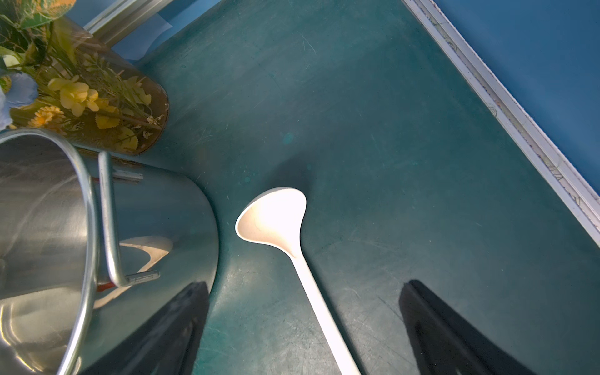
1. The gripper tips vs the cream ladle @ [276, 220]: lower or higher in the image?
The gripper tips are lower in the image.
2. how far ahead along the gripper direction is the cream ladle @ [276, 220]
156 millimetres in the pointing direction.
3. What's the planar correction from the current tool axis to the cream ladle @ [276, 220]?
Move the gripper 32 millimetres left and 76 millimetres down.
